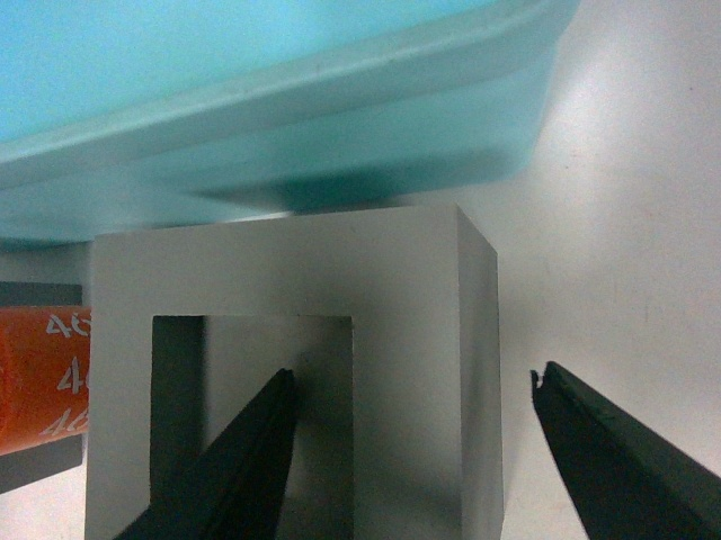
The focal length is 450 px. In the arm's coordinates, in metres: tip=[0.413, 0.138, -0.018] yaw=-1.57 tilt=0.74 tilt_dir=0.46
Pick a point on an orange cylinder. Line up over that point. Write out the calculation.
Orange cylinder: pixel (43, 340)
Going straight down, the gripper lands at: (396, 375)
Error right in the picture ~ -0.115 m
Error up in the picture ~ 0.004 m
Picture right, in the arm's axes = (cos(yaw), sin(yaw)) = (cos(-1.57), sin(-1.57)) = (0.001, -1.000)
Picture up, in the arm's axes = (-sin(yaw), cos(yaw)) = (1.000, 0.001)
Move = error right * picture right + error up * picture up = -0.115 * (0.001, -1.000) + 0.004 * (1.000, 0.001) = (0.004, 0.115) m
Target = tip + move = (0.413, 0.138) + (0.004, 0.115) = (0.417, 0.253) m
Length of the move = sqrt(0.004**2 + 0.115**2) = 0.115 m
Lined up to begin with (within 0.02 m)? 0.115 >= 0.02, so no
